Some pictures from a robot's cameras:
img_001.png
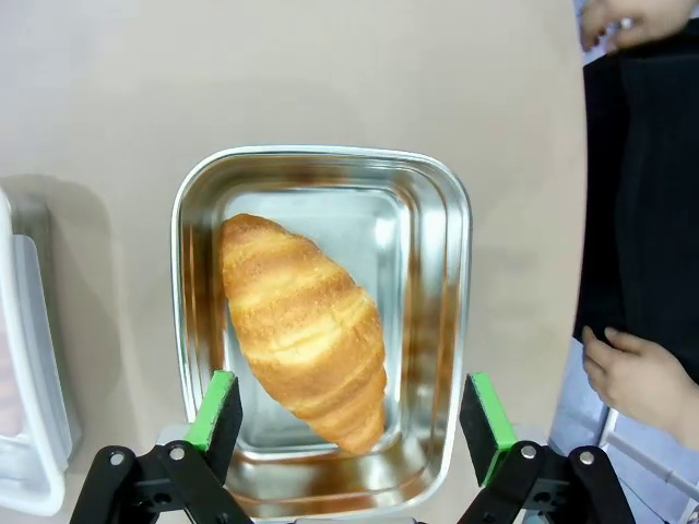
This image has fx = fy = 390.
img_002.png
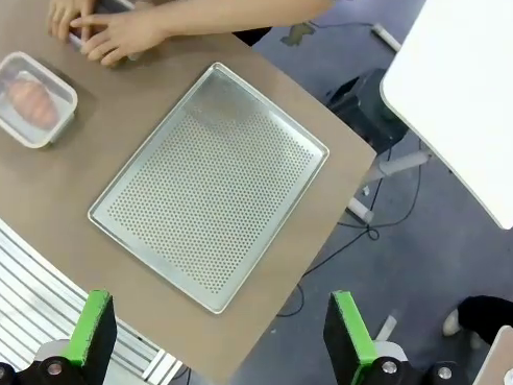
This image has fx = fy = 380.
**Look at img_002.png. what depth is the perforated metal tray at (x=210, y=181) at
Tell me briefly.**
Looking through the camera, the perforated metal tray at (x=210, y=181) is about 71.6 centimetres away.

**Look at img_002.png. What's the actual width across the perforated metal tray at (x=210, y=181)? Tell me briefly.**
The estimated width of the perforated metal tray at (x=210, y=181) is 30.9 centimetres.

